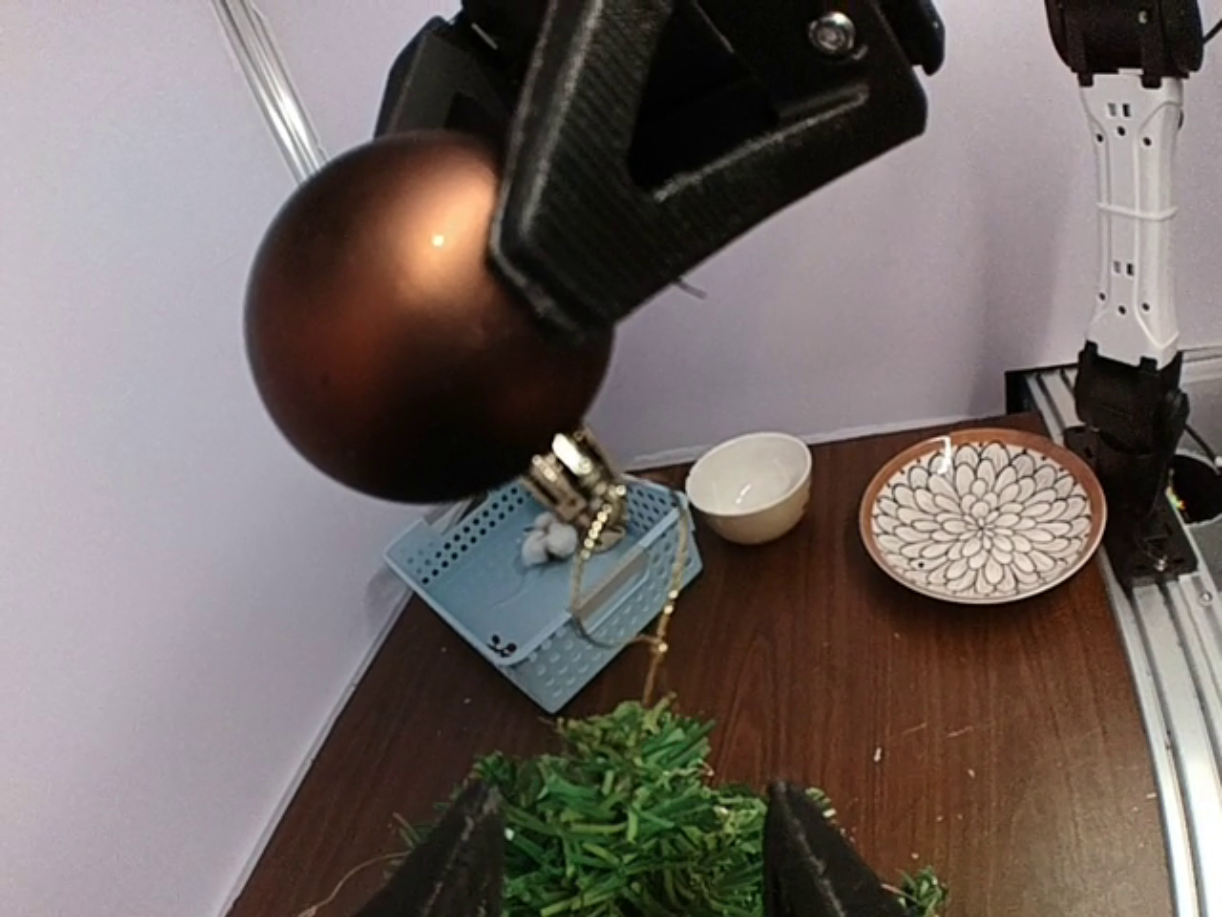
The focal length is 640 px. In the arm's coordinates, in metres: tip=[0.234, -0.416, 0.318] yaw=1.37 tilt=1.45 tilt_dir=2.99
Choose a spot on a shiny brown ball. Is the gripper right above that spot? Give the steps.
Shiny brown ball: pixel (405, 371)
Going straight down, the gripper lands at: (634, 811)
Gap right in the image ≈ 0.006 m (as if seen from straight overhead; perspective puts the point's pixel left of the landing spot)
Gap up in the image ≈ 0.004 m
Image right, in the arm's axes = (cos(yaw), sin(yaw)) = (cos(1.37), sin(1.37)) = (0.199, 0.980)
Image up, in the arm's axes = (-sin(yaw), cos(yaw)) = (-0.980, 0.199)
Move = gap right × image right + gap up × image up = 0.006 × (0.199, 0.980) + 0.004 × (-0.980, 0.199) = (-0.003, 0.007) m
Target = tip + move = (0.234, -0.416) + (-0.003, 0.007) = (0.231, -0.409) m
Length of the move = √((-0.003)² + 0.007²) = 0.008 m
Lined up (within 0.02 m)? 0.008 < 0.02, so yes
